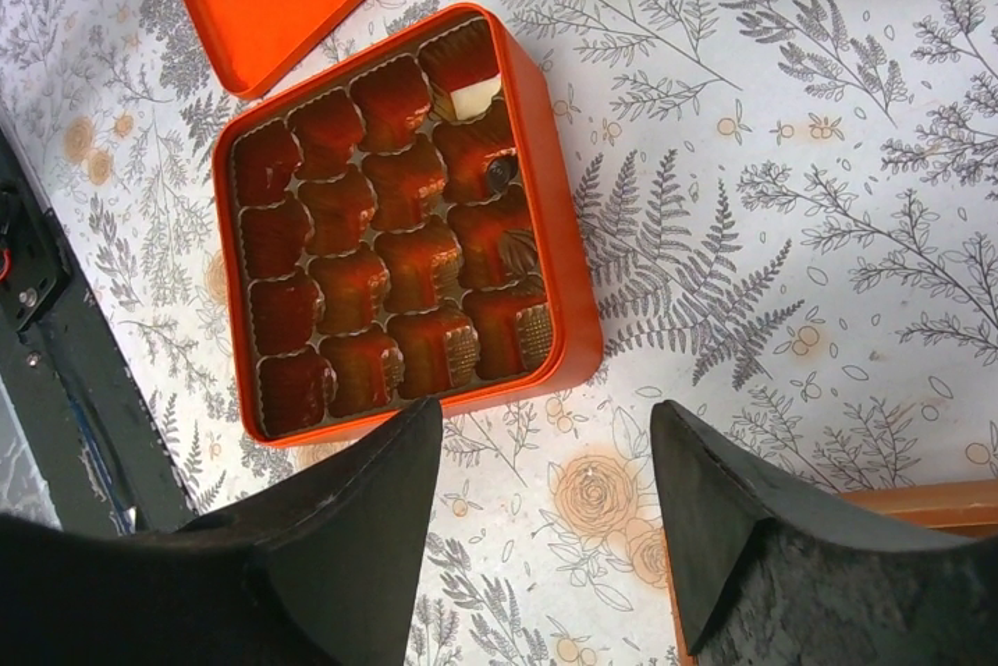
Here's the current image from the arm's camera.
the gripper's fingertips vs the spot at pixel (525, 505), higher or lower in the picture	Higher.
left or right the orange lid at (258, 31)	Left.
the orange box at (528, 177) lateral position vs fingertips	Left 0.008 meters.
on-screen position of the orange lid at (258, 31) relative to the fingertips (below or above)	Above.
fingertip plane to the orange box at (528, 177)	0.139 meters.
